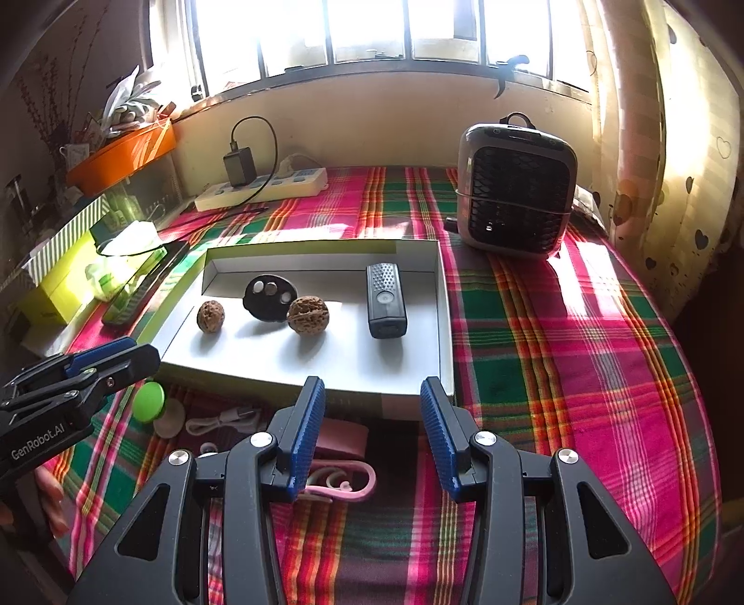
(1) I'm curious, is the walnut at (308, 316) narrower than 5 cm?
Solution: yes
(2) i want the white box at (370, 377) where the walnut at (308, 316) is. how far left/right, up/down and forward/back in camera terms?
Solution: 4.4 cm left; 4.1 cm up; 1.3 cm forward
